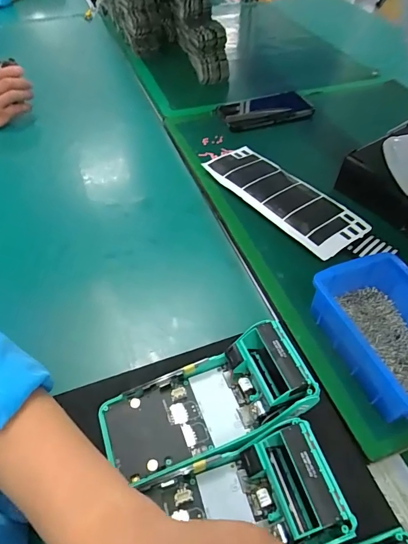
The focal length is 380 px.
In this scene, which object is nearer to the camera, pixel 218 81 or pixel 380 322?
pixel 380 322

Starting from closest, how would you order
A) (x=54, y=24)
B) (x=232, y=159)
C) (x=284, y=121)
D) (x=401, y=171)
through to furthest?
(x=401, y=171) → (x=232, y=159) → (x=284, y=121) → (x=54, y=24)

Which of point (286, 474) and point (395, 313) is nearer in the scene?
point (286, 474)

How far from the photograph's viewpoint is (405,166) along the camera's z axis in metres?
0.475

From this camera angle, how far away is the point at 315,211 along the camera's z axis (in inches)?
19.55

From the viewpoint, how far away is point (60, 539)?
8.28 inches

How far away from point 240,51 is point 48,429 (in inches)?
41.46

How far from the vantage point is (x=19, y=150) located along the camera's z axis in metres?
0.644

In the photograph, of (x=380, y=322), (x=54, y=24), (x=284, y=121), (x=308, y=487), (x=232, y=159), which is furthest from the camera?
(x=54, y=24)

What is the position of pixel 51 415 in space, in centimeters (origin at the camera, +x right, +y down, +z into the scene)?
(-10.7, 10.0, 26.3)

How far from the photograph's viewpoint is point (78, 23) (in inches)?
41.84

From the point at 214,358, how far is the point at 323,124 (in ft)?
1.784

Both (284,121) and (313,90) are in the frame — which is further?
(313,90)

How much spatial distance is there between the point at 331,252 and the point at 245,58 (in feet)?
2.528

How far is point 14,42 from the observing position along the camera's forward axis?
3.805 feet

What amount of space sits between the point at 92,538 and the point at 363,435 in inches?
9.04

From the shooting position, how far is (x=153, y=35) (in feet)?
2.644

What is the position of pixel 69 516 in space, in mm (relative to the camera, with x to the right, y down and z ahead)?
(-77, 140, 214)

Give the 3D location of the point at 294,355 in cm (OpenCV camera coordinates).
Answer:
(7.3, 6.7, 30.3)

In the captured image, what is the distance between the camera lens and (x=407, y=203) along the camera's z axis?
0.500 m

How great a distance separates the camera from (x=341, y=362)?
0.368 metres

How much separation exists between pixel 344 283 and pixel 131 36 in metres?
0.754
